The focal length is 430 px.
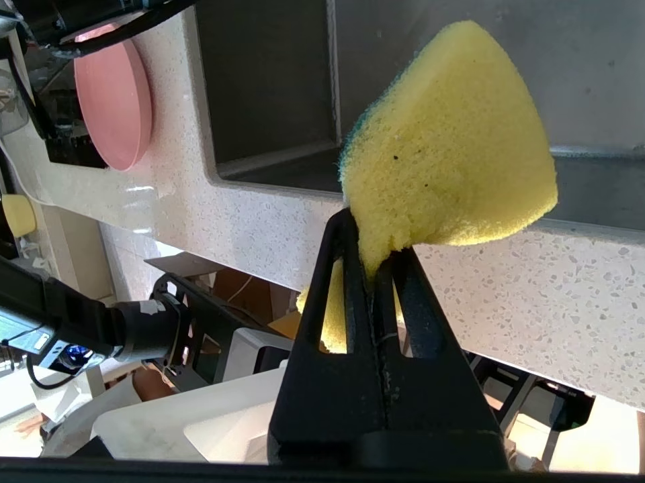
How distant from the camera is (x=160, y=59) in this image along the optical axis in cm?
50.6

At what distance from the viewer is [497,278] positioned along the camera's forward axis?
28.4 cm

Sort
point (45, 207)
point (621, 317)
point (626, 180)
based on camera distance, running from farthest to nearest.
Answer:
point (45, 207) > point (626, 180) > point (621, 317)

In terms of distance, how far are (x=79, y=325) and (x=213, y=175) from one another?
0.24 meters

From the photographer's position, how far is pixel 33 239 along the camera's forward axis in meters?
1.20

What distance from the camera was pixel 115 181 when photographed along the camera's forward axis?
0.70 metres

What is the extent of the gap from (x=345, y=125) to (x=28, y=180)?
36.44 inches

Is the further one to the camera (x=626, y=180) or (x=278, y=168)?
(x=278, y=168)

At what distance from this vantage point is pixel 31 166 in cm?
104.6

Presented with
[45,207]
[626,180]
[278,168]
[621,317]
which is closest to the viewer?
[621,317]

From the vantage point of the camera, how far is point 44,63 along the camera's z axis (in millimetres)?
877

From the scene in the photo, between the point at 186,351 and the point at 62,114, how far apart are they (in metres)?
0.54

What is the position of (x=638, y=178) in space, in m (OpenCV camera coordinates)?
(0.242, -0.048, 0.331)

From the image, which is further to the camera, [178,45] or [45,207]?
[45,207]

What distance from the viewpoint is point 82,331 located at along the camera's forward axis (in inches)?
20.18

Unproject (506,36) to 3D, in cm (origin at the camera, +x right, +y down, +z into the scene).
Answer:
(18.6, -20.9, 43.9)

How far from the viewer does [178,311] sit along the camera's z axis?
2.106 feet

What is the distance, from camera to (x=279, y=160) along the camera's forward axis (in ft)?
1.84

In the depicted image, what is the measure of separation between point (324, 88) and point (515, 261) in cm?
42.7

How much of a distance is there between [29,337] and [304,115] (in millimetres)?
424

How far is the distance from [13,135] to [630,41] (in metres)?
1.26

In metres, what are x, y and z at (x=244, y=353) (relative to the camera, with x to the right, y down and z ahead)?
(-0.099, 0.141, 0.546)

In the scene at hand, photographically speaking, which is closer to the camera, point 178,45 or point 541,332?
point 541,332
